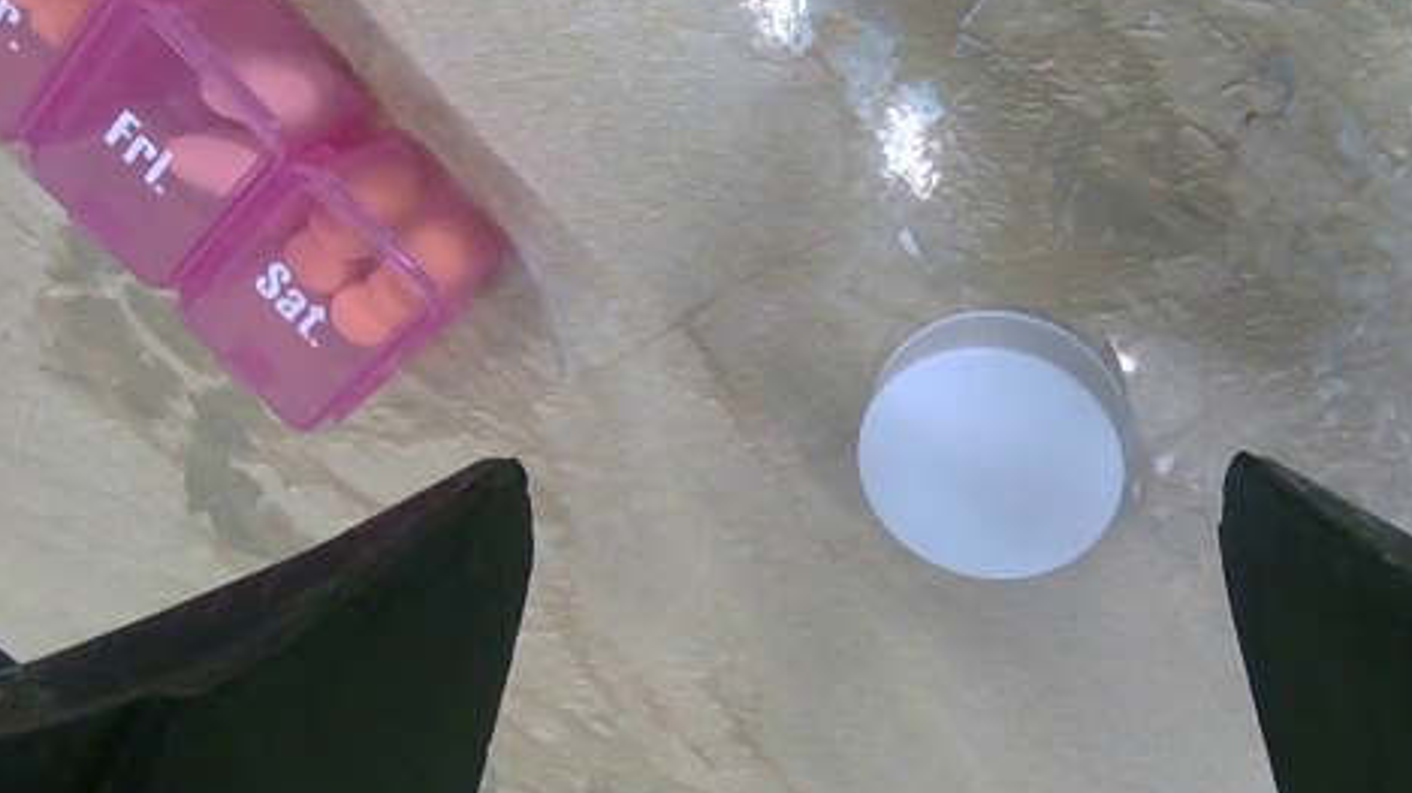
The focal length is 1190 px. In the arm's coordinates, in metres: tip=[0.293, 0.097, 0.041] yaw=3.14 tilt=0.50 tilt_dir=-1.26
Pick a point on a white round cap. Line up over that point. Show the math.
White round cap: at (997, 450)
Where the gripper would land: (900, 406)
Gap right in the image ≈ 0.014 m
Gap up in the image ≈ -0.006 m
Image right, in the arm's axes = (cos(yaw), sin(yaw)) = (cos(3.14), sin(3.14)) = (-1.000, 0.002)
Image up, in the arm's axes = (-sin(yaw), cos(yaw)) = (-0.002, -1.000)
Move = gap right × image right + gap up × image up = 0.014 × (-1.000, 0.002) + (-0.006) × (-0.002, -1.000) = (-0.014, 0.006) m
Target = tip + move = (0.293, 0.097) + (-0.014, 0.006) = (0.279, 0.103) m
Distance to move = √((-0.014)² + 0.006²) = 0.015 m
Lined up to begin with (within 0.02 m)? 0.015 < 0.02, so yes
